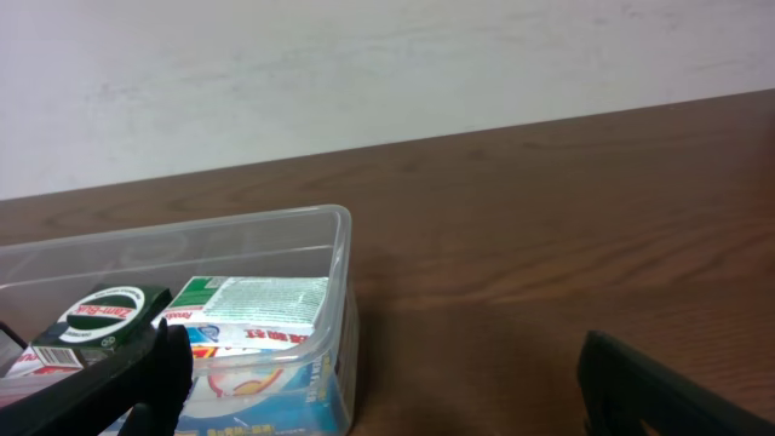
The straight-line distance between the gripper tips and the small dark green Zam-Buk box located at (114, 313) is 274 mm.
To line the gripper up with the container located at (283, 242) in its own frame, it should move 78 mm left and 73 mm down.
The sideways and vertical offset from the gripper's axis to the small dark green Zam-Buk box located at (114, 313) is 197 mm left and 111 mm down.
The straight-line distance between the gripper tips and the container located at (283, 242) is 223 mm.
